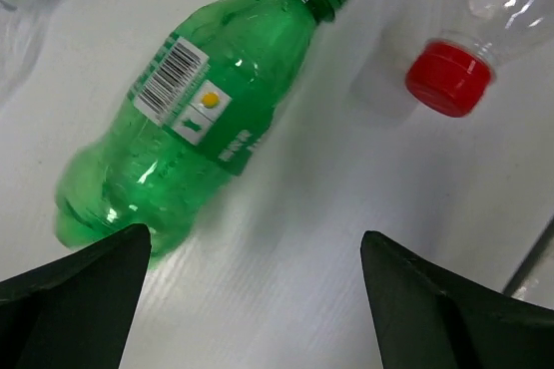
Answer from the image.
If this photo were printed on thin paper and viewed from the front, which side would the green bottle located at (188, 129) be on, left or right?
=> left
To push the red cap located at (447, 79) toward the green bottle located at (188, 129), which side of the red cap located at (447, 79) does my hand go on, right or left, from the camera's view?
=> right
